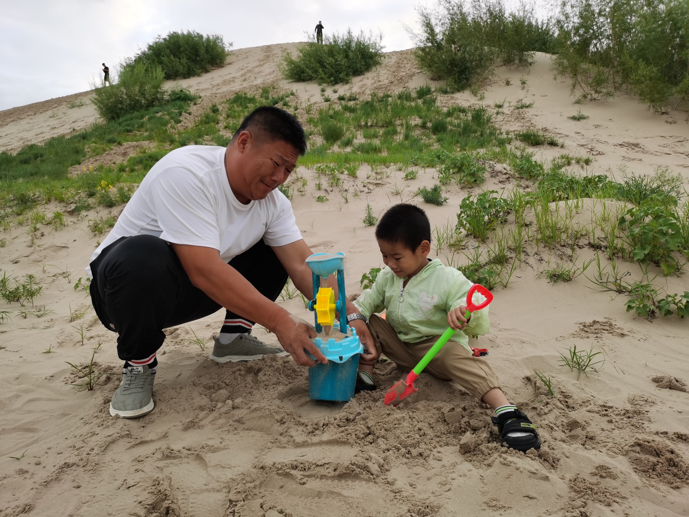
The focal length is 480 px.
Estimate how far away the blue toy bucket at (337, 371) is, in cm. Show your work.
Endpoints: (352, 328), (337, 401)
Actual span ≈ 32.6 cm
Span in pixels = √((352 − 337)² + (401 − 328)²) = 75 px
Distance = focal length × actual span / span in pixels = 480 × 32.6 / 75 = 208.6 cm
